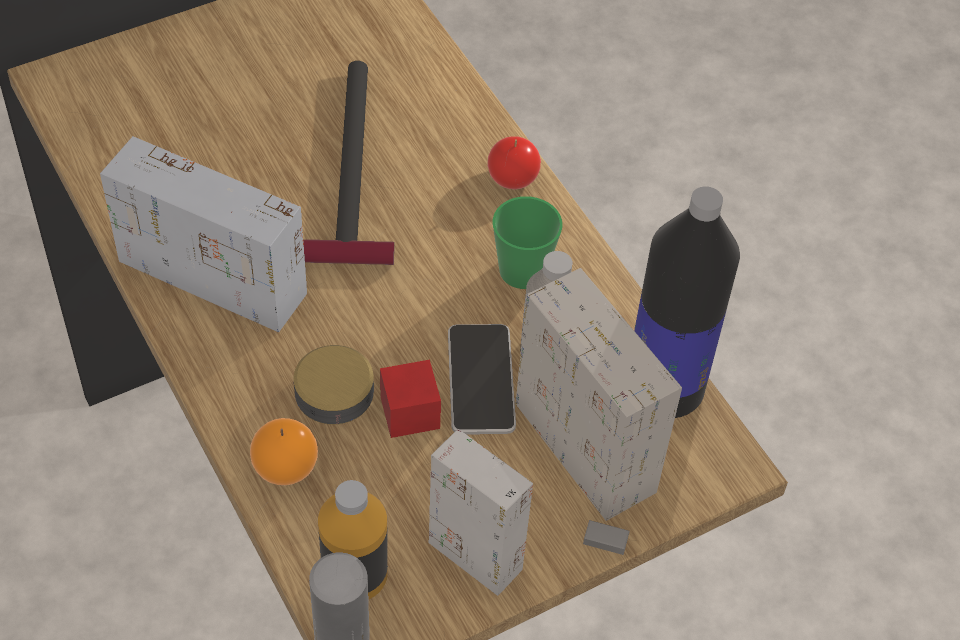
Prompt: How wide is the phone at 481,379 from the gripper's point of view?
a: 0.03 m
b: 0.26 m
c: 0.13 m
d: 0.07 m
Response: d

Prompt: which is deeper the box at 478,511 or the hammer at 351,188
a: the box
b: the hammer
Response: b

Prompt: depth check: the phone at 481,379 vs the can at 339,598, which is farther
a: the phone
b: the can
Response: a

